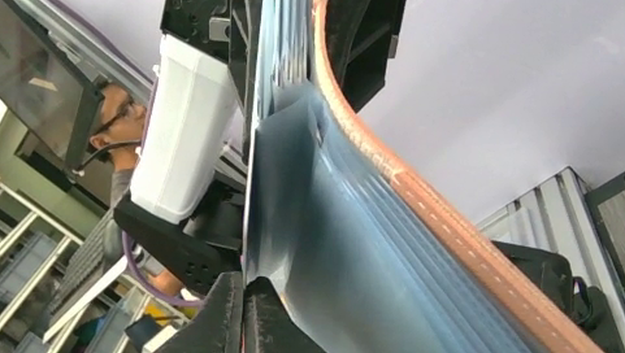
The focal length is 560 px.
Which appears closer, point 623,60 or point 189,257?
point 189,257

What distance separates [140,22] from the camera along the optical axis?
706 mm

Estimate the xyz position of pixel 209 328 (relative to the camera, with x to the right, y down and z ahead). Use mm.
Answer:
(-19, 28, 98)

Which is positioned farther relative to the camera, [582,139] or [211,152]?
[582,139]

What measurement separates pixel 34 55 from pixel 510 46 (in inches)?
21.20

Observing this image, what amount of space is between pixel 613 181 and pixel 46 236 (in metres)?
4.08

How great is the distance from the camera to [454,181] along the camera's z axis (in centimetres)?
76.6

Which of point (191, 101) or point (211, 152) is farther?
point (211, 152)

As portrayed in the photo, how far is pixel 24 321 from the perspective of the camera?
3.61 metres

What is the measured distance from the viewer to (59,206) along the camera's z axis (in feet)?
13.33

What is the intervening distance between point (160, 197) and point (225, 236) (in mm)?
70

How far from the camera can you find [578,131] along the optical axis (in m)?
0.70

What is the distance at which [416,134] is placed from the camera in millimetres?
738

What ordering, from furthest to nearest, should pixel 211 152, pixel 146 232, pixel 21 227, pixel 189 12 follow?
pixel 21 227 → pixel 146 232 → pixel 211 152 → pixel 189 12

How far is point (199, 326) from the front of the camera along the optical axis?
0.10 metres

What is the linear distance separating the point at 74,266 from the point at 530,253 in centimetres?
69.5

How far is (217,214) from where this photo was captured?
0.49 metres

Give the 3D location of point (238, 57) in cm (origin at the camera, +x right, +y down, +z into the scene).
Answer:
(-3.2, -5.0, 23.9)

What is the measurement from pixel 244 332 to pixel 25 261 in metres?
4.29

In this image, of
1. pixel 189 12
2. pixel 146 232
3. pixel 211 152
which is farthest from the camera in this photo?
pixel 146 232

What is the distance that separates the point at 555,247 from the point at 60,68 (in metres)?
0.58

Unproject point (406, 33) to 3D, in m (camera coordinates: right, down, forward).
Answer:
(0.105, -0.163, 0.671)

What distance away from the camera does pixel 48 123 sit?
75.6 centimetres
